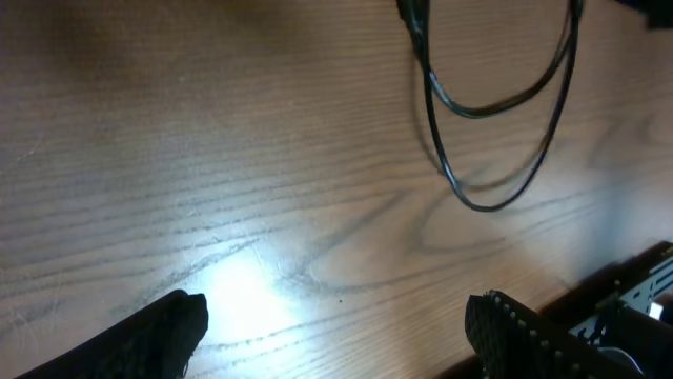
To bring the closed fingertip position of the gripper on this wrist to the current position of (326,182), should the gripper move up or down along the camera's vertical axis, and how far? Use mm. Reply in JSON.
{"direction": "up", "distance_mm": 39}

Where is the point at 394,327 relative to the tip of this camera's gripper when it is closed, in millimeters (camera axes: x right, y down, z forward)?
(48, 82, 191)

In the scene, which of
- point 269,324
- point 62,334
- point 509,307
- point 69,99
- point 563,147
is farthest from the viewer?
point 563,147

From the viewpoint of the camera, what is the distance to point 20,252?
0.160 meters

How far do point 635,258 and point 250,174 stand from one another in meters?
0.544

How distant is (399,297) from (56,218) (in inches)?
9.10

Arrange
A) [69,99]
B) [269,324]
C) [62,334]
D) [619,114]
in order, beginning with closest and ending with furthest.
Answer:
[69,99], [62,334], [269,324], [619,114]

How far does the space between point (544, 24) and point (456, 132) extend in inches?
4.80

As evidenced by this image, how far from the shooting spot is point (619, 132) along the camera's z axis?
0.372 meters

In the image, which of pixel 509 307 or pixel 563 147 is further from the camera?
pixel 563 147

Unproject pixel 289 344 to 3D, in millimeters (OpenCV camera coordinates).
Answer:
(-35, 110, 242)

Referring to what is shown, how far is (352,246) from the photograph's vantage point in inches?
9.70

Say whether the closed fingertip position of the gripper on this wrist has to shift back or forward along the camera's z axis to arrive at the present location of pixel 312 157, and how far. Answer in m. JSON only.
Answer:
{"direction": "forward", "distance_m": 0.121}

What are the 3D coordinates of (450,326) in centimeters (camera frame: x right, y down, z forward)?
(10.5, 12.8, 31.9)

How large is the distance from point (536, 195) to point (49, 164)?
371 millimetres

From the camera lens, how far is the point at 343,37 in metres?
0.206

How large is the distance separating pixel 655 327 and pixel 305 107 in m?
0.437

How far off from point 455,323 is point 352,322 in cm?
11.8

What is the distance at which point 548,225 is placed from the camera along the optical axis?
0.352 metres

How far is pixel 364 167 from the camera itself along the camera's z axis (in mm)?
235

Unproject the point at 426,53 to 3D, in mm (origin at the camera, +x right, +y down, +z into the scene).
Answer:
(60, -94, 233)

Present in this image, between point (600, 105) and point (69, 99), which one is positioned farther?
point (600, 105)

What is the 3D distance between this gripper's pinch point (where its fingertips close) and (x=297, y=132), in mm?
133

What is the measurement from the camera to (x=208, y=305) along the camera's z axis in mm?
209

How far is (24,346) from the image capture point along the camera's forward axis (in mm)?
170

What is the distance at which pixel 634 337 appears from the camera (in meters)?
0.369
